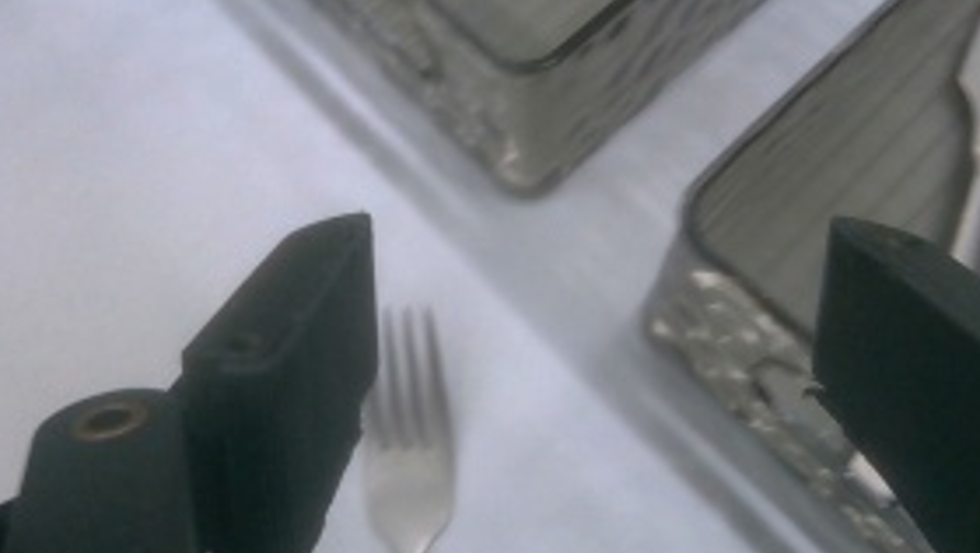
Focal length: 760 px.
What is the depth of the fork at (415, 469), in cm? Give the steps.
Physical size ≈ 2.4 cm
Opposite edges: (365, 469), (453, 469)
Size in pixels = 453 - 365 = 88 px
Depth = focal length · physical size / size in pixels = 760 · 2.4 / 88 = 20.7 cm
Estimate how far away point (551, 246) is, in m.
0.232
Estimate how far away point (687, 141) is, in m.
0.245
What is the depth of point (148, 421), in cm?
6.6
